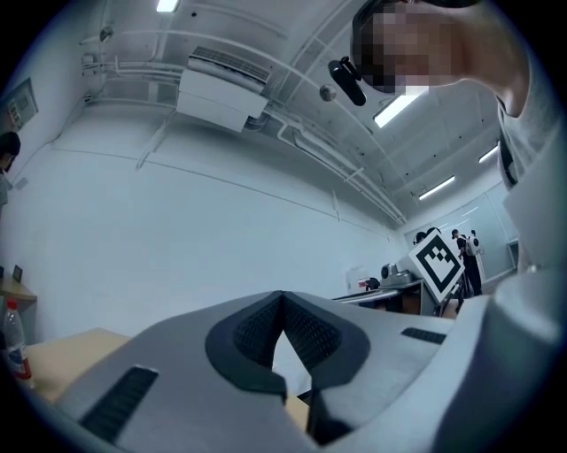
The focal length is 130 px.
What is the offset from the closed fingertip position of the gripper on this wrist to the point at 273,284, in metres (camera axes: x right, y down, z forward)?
(-0.096, 0.463, 1.003)

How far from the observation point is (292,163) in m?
2.13

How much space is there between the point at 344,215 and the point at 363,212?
103.8 centimetres

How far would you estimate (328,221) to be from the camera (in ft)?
6.39

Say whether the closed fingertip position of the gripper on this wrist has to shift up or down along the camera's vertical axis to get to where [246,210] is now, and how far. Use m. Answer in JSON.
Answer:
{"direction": "up", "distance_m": 0.207}

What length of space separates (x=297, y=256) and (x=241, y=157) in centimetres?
137.9

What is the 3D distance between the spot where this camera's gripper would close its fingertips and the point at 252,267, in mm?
1055

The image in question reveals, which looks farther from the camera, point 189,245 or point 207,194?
point 207,194

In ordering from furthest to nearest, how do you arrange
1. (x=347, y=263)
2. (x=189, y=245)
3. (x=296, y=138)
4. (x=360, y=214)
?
1. (x=360, y=214)
2. (x=347, y=263)
3. (x=296, y=138)
4. (x=189, y=245)

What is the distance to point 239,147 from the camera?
1.63 m

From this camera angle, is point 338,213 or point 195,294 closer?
point 195,294

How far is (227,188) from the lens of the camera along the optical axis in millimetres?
1266

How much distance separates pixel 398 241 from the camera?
12.803 feet

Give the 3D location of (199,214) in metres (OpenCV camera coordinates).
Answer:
(-0.703, -0.094, 1.018)

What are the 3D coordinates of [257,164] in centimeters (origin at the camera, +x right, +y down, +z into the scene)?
(-34.3, -81.7, 166.0)

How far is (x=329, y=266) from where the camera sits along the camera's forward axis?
1566 mm

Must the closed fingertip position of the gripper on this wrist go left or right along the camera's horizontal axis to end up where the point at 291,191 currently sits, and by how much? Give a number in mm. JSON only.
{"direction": "right", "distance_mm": 109}

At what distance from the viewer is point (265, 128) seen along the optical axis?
1860mm

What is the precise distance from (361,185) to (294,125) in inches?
66.03

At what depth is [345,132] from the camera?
88.51 inches

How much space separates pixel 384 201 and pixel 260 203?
316.7cm

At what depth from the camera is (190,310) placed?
71.9 centimetres

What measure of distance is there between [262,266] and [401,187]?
15.494 ft

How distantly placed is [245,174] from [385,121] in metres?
1.98

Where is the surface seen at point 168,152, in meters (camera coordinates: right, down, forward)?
(-1.209, -0.774, 1.050)

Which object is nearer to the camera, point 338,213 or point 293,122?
point 293,122

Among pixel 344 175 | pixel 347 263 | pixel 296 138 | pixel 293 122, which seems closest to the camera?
pixel 293 122
